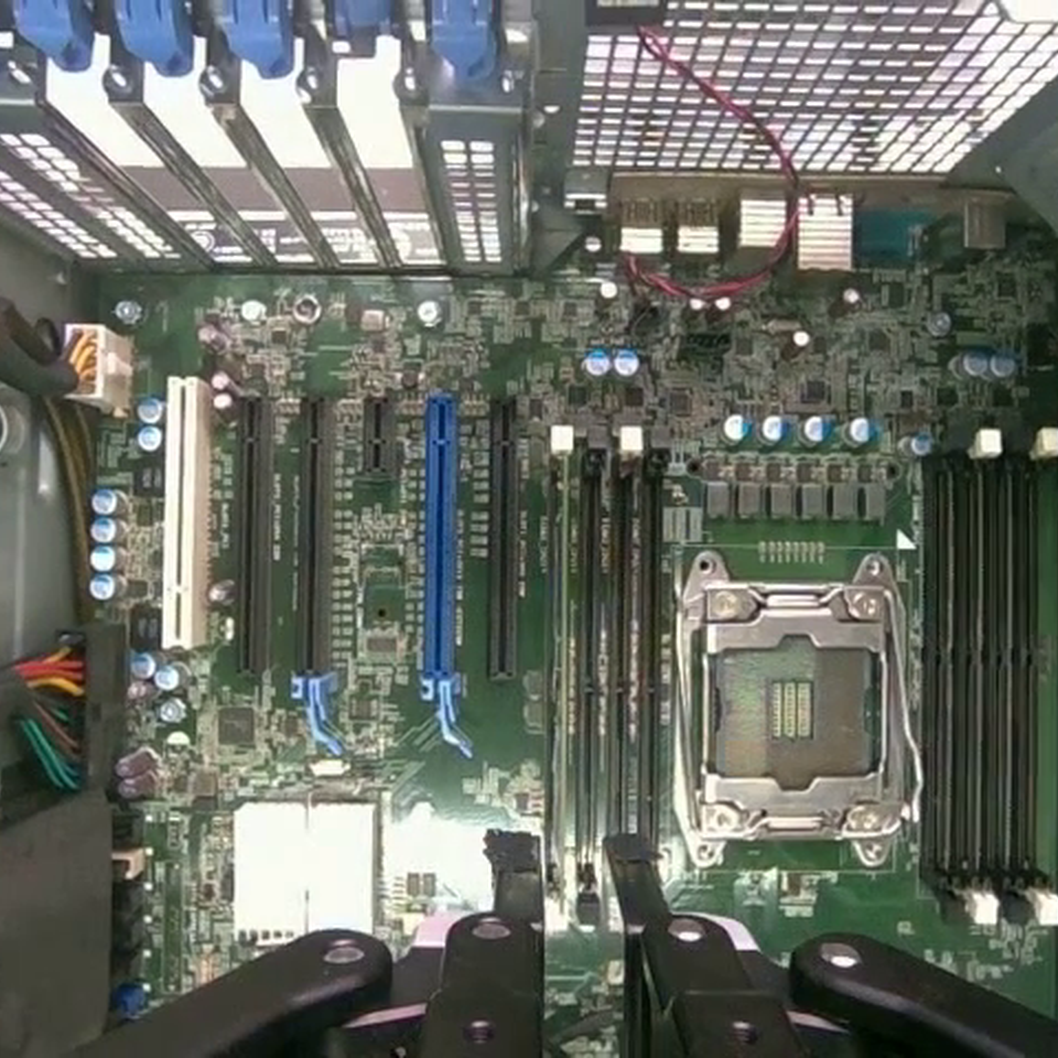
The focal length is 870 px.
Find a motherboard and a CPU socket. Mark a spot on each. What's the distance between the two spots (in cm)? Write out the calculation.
Motherboard: pixel (571, 560), depth ~ 28.7 cm
CPU socket: pixel (792, 737), depth ~ 28.5 cm
Offset in the image plane ~ 9.3 cm
Depth offset = 28.7 - 28.5 = 0.2 cm
Straight-line distance = sqrt(offset in the image plane**2 + depth offset**2) = sqrt(9.3**2 + 0.2**2) = 9.3 cm
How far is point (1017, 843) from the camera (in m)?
0.284
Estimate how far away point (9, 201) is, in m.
0.231
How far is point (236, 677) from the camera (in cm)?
28.6
